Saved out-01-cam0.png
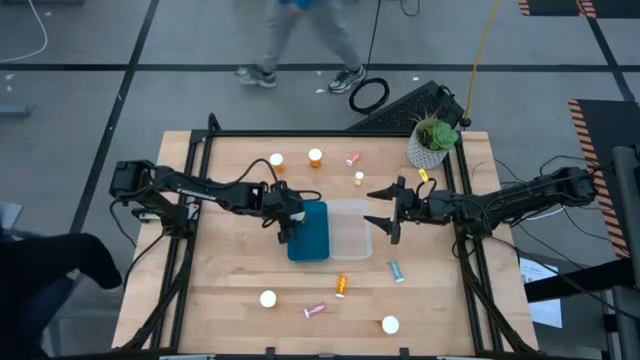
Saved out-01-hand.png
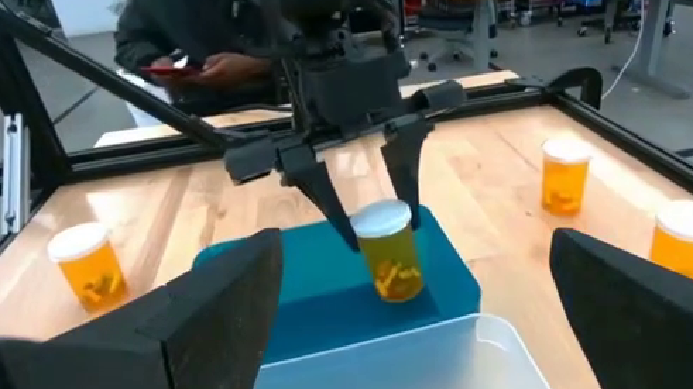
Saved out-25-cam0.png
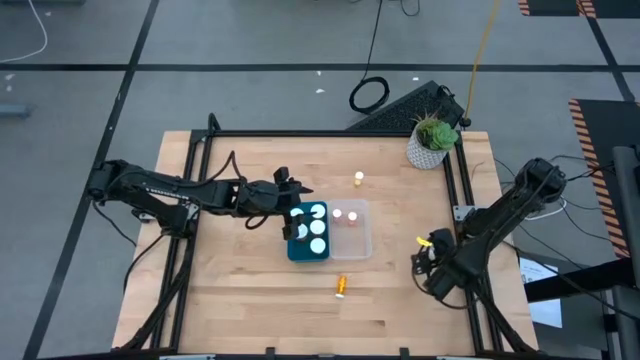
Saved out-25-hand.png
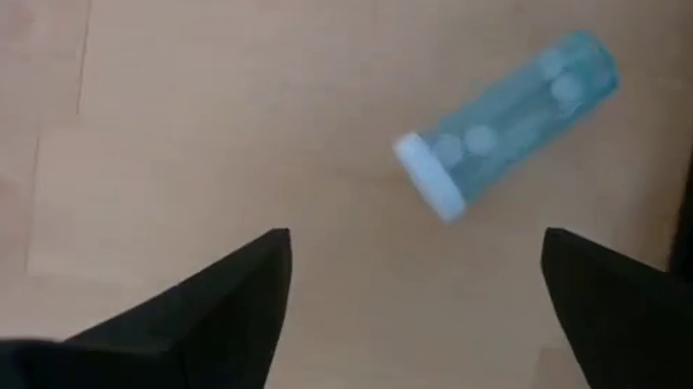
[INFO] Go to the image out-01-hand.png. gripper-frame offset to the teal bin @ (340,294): Left 3.7 cm; down 18.0 cm; forward 22.5 cm.
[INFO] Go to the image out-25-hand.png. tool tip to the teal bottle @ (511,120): 5.6 cm.
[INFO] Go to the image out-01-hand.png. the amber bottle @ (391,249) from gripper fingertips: 22.0 cm.
